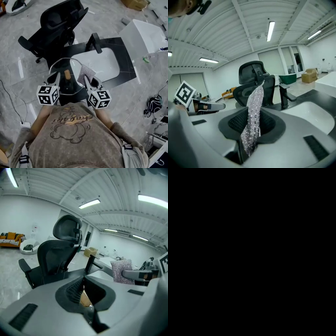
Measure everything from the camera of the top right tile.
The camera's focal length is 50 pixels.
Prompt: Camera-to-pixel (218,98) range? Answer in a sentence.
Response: The camera is 3859 mm from pixel (218,98).

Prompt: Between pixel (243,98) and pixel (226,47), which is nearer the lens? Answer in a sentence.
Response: Pixel (243,98) is closest.

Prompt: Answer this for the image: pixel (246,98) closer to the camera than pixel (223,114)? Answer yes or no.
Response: no

